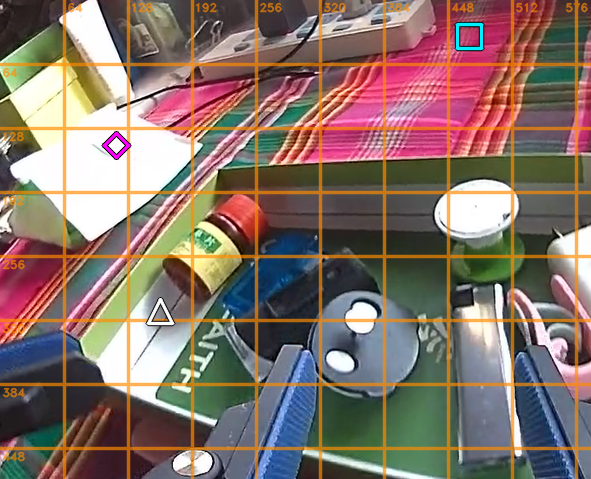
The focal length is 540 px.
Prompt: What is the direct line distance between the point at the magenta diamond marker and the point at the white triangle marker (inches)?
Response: 8.5

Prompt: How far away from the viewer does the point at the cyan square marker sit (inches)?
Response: 16.6

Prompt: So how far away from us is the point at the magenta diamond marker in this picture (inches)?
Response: 17.4

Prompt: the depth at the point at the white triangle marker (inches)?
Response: 11.1

